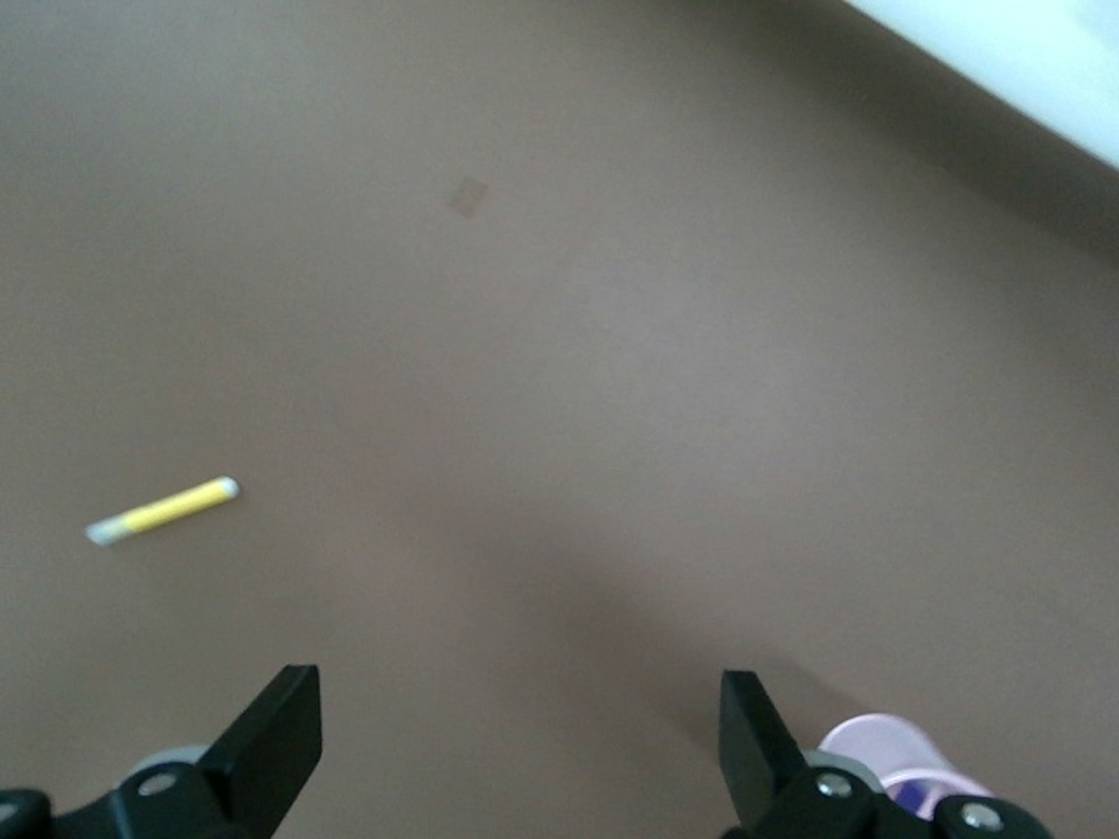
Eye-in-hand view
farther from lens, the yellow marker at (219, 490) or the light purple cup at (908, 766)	yellow marker
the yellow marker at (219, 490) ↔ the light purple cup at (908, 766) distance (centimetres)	53
